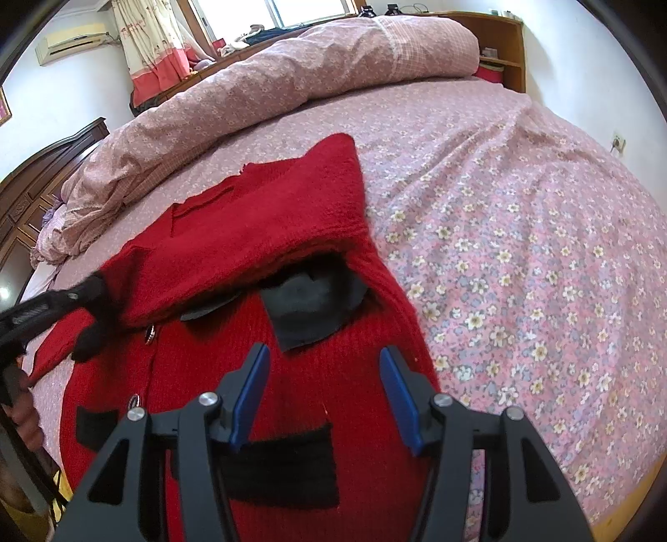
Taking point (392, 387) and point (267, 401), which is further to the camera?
point (267, 401)

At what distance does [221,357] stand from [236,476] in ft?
0.263

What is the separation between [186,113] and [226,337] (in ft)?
1.628

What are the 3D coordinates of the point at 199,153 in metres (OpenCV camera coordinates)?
(-0.282, -0.303, 0.482)

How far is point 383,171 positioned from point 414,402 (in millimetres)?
221

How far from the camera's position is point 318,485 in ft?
0.317

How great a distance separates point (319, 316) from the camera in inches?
5.78

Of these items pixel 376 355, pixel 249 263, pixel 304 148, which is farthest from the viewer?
pixel 304 148

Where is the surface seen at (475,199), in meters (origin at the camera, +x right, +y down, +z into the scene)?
(0.123, -0.069, 0.172)

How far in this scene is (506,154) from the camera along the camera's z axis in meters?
0.187

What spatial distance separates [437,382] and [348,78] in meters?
0.560

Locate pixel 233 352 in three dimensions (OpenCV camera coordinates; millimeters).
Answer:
(-59, 45, 157)

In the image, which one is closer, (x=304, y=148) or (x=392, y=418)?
(x=392, y=418)

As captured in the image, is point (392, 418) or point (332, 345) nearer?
point (392, 418)

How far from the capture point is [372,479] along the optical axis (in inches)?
3.63

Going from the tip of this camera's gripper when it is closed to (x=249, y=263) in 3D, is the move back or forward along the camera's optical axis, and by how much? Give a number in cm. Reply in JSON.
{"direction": "forward", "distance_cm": 3.9}

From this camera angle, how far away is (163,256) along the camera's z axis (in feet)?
0.735

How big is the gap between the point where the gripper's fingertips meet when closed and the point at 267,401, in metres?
0.043

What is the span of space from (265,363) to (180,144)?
53.5 cm

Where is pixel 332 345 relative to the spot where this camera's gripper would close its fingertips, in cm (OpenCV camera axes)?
(0.4, -0.4, 0.5)

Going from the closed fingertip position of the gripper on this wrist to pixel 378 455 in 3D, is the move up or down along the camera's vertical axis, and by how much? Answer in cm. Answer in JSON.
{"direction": "down", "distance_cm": 4.3}

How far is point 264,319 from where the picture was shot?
6.48 inches

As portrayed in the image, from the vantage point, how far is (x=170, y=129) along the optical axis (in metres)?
0.397

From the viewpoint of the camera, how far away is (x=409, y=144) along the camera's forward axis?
0.254 meters

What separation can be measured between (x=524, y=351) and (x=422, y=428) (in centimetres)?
8.9

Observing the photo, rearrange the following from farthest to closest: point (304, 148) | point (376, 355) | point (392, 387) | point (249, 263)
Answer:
point (304, 148)
point (249, 263)
point (376, 355)
point (392, 387)

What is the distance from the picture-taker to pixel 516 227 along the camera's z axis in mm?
145
